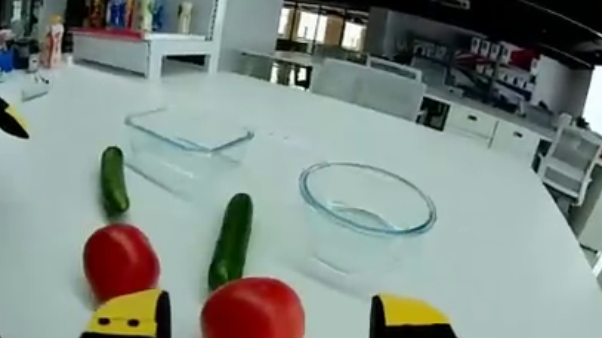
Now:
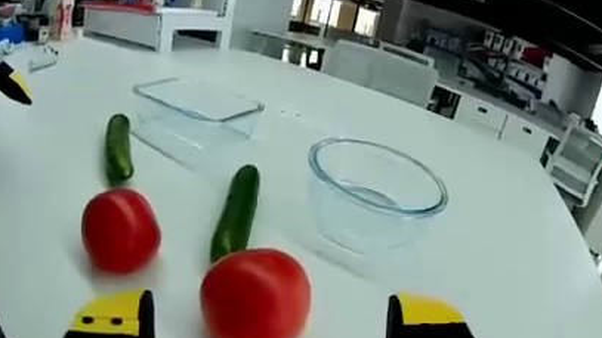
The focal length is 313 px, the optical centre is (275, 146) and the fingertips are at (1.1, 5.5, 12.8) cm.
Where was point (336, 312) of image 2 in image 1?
[329, 332]
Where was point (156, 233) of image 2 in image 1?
[154, 265]
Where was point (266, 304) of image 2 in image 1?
[262, 329]
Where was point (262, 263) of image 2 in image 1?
[257, 290]
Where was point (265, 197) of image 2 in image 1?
[258, 224]
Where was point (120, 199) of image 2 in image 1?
[119, 234]
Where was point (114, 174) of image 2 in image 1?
[111, 208]
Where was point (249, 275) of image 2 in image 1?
[245, 302]
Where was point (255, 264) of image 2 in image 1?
[251, 291]
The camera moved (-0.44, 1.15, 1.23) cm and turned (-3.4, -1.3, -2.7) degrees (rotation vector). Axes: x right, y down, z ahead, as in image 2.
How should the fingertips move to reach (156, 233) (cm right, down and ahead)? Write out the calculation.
In image 1: (154, 265)
Lens distortion: too large to triangulate
Estimated depth: about 23.0 cm
Right of the camera: about -9.5 cm
Down from the camera: about 7.0 cm
From the fingertips = (right, down, depth) - fingertips = (-9.5, 7.0, 23.0) - (1.1, 5.5, 12.8) = (-10.6, 1.5, 10.2) cm
Between the fingers? no
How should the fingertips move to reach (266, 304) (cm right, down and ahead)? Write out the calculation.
In image 1: (262, 329)
Lens distortion: too large to triangulate
Estimated depth: about 16.4 cm
Right of the camera: about -0.5 cm
Down from the camera: about 9.2 cm
From the fingertips = (right, down, depth) - fingertips = (-0.5, 9.2, 16.4) - (1.1, 5.5, 12.8) = (-1.6, 3.7, 3.6) cm
Between the fingers? no
